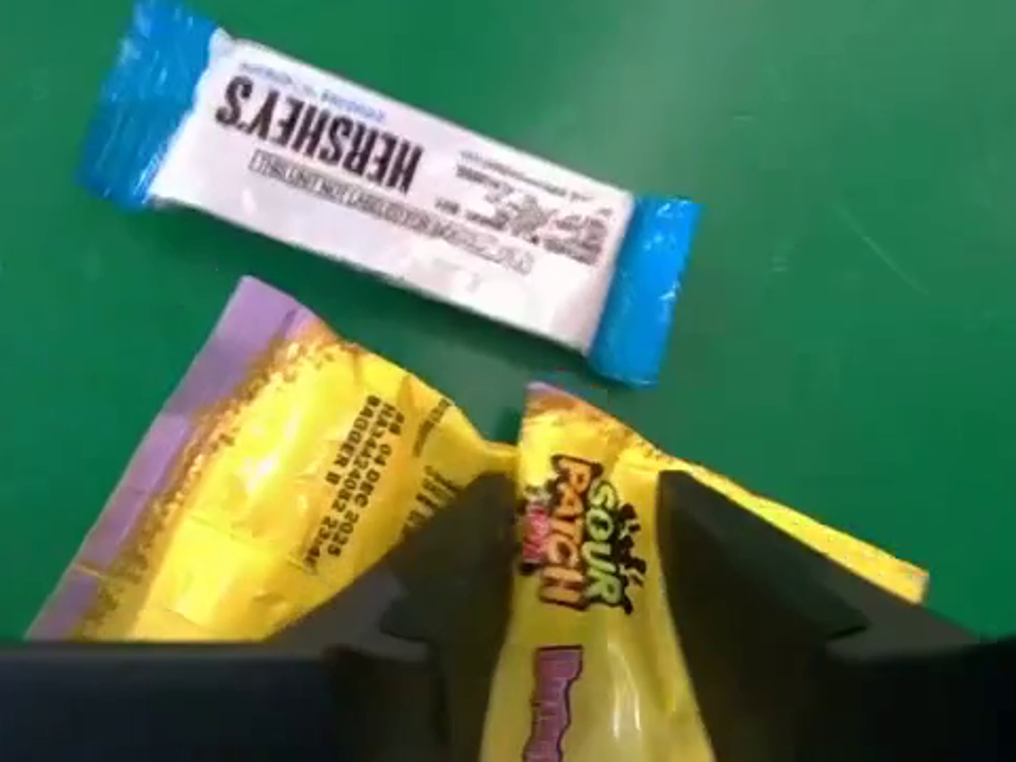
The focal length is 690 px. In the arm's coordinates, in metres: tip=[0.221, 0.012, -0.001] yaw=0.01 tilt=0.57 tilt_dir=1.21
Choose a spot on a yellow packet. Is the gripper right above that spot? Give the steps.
Yellow packet: pixel (303, 454)
Going straight down, the gripper lands at: (590, 507)
Gap right in the picture ≈ -0.044 m
Gap up in the picture ≈ 0.007 m
Picture right, in the arm's axes = (cos(yaw), sin(yaw)) = (cos(0.01), sin(0.01)) = (1.000, 0.010)
Picture up, in the arm's axes = (-sin(yaw), cos(yaw)) = (-0.010, 1.000)
Move = gap right · picture right + gap up · picture up = -0.044 · (1.000, 0.010) + 0.007 · (-0.010, 1.000) = (-0.044, 0.007) m
Goal = tip + move = (0.221, 0.012) + (-0.044, 0.007) = (0.177, 0.019) m
Distance to move = √((-0.044)² + 0.007²) = 0.045 m
Lined up (within 0.02 m)? 0.045 ≥ 0.02, so no
